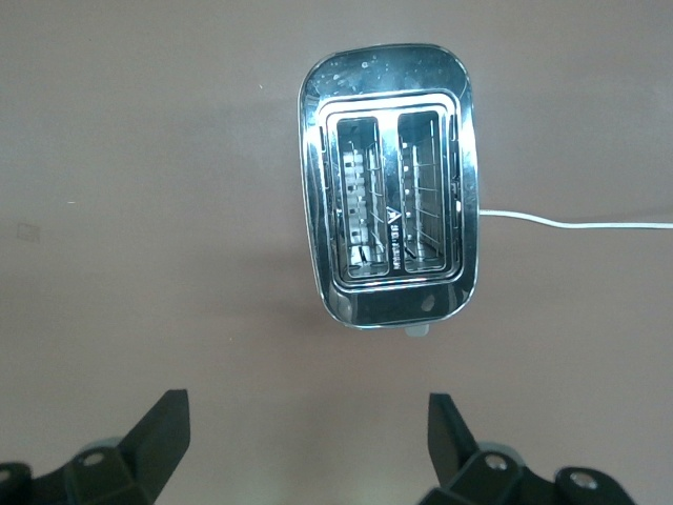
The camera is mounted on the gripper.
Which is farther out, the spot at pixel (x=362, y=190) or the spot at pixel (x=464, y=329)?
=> the spot at pixel (x=464, y=329)
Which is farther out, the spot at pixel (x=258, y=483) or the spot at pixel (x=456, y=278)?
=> the spot at pixel (x=258, y=483)
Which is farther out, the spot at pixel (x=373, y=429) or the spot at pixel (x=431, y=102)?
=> the spot at pixel (x=373, y=429)
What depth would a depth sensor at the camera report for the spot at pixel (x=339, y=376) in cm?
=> approximately 58.8 cm
